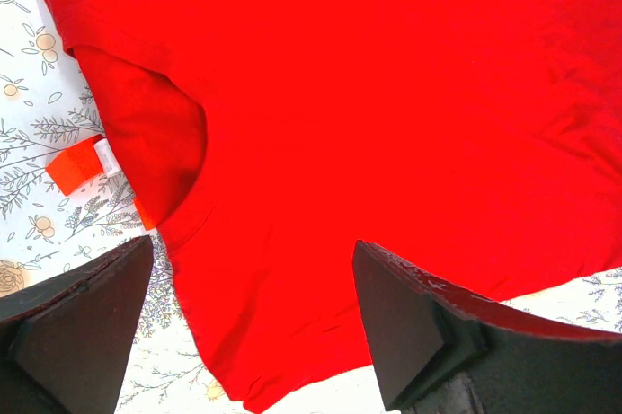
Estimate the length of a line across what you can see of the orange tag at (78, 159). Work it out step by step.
Actual span ~ 2.5 cm
Edges: (70, 147), (91, 178)
Span in the image = sqrt((91 - 70)**2 + (178 - 147)**2) = 37 px
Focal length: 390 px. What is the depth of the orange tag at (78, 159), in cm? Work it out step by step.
Distance from the camera = focal length * actual span / span in the image = 390 * 2.5 / 37 = 26.4 cm
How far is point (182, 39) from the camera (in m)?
0.277
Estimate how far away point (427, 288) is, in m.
0.094
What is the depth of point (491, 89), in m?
0.341
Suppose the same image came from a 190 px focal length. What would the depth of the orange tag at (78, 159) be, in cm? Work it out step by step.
Distance from the camera = focal length * actual span / span in the image = 190 * 2.5 / 37 = 12.8 cm
